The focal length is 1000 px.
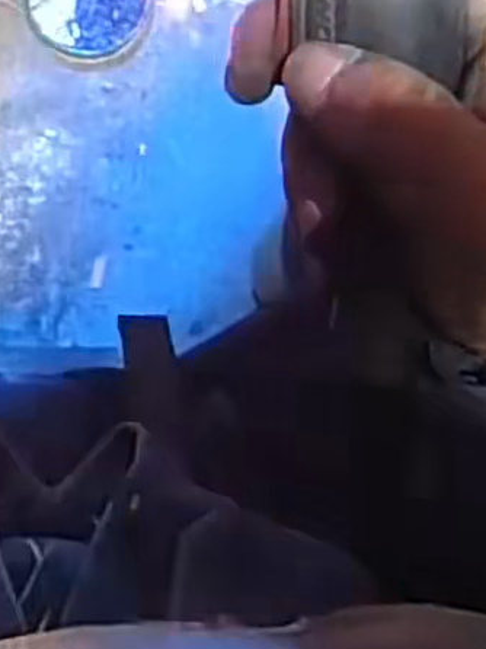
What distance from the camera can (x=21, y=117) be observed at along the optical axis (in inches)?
30.87

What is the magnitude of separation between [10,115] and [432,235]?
624 millimetres

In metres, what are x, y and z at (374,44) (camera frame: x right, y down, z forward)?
(0.029, -0.062, 0.215)

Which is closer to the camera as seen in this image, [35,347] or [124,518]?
[124,518]

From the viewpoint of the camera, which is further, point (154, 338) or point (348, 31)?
point (154, 338)

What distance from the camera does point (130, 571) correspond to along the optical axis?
0.30 meters

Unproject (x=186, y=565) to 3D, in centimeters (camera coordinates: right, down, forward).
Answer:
(-1.7, 7.3, 31.5)

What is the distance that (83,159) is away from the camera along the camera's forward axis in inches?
31.29

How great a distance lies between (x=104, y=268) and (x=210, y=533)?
0.51 m

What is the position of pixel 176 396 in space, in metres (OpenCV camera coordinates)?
(-0.029, 0.031, 0.441)

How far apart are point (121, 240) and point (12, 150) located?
113 mm

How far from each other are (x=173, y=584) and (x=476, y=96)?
0.557ft

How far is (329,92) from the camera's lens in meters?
0.21

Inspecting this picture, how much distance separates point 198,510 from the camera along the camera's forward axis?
34.0 cm

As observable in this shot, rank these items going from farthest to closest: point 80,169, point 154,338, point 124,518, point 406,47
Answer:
point 80,169
point 154,338
point 124,518
point 406,47

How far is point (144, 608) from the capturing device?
0.971 ft

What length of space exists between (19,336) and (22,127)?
6.71 inches

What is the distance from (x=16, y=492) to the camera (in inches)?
14.10

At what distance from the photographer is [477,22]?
0.22 meters

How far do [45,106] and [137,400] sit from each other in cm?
41.5

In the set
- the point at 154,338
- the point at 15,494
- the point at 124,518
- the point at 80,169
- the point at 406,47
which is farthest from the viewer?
the point at 80,169

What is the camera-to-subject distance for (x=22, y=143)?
0.79m

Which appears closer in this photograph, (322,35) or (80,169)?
(322,35)
